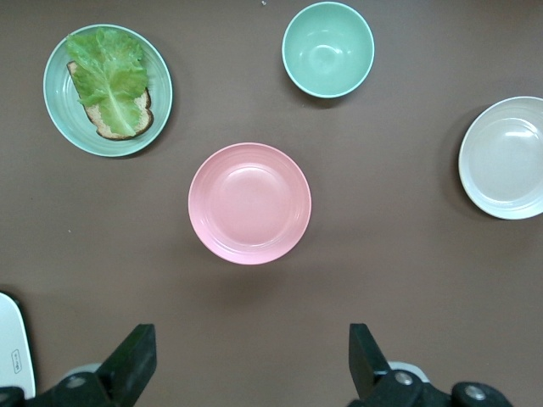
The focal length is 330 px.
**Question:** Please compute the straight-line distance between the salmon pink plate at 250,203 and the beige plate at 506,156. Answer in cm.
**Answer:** 43 cm

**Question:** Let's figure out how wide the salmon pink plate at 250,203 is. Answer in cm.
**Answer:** 20 cm

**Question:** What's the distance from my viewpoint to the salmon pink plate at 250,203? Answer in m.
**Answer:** 0.55 m

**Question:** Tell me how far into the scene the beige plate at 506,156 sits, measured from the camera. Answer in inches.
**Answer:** 21 in

